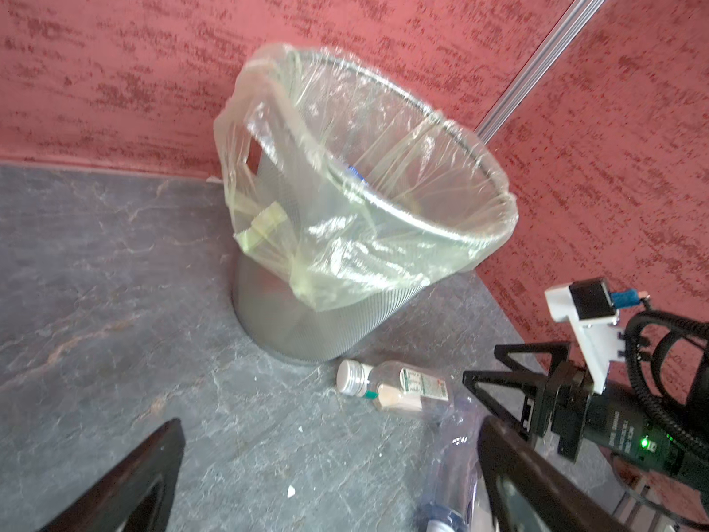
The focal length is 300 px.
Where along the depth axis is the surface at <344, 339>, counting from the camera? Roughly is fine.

37 centimeters

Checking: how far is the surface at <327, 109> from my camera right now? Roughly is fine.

37 centimeters

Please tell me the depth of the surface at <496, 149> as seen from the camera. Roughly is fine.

80 centimeters

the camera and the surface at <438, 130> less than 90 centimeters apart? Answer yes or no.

yes

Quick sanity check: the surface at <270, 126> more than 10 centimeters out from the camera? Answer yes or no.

yes

